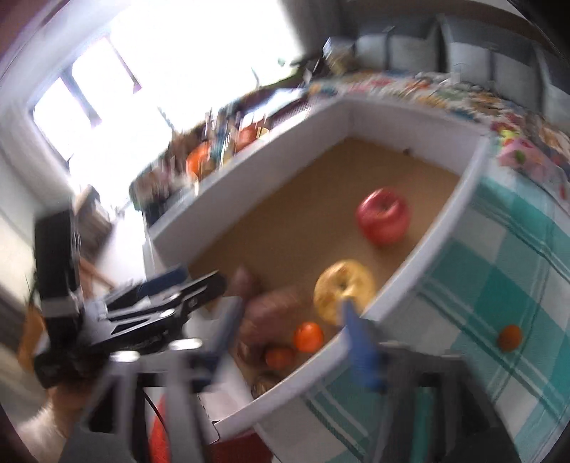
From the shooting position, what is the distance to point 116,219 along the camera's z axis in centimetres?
246.7

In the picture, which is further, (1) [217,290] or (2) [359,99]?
(2) [359,99]

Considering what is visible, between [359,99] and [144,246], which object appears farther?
[359,99]

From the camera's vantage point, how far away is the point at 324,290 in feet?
0.682

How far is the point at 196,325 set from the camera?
0.264 meters

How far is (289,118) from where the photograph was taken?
827mm

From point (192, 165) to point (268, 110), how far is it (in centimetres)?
46.7

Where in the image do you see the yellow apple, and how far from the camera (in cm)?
[344, 289], 20.0 cm

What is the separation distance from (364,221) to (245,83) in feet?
10.677

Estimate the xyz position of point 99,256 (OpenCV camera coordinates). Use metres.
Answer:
(-2.557, 0.152, 2.153)

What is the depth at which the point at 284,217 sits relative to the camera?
0.354 m

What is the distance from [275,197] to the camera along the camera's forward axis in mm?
390

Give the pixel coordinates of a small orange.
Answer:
[510, 337]

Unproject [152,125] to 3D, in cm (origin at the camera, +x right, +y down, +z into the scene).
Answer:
(-174.3, -153.6, 210.4)

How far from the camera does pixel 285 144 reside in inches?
14.13

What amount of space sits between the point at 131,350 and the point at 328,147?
1.489 feet

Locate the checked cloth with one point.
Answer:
(499,285)

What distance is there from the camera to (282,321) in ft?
0.710

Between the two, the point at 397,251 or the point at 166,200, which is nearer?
the point at 397,251

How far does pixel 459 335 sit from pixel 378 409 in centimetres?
11.5

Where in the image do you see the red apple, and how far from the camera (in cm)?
(383, 216), 22.4 cm
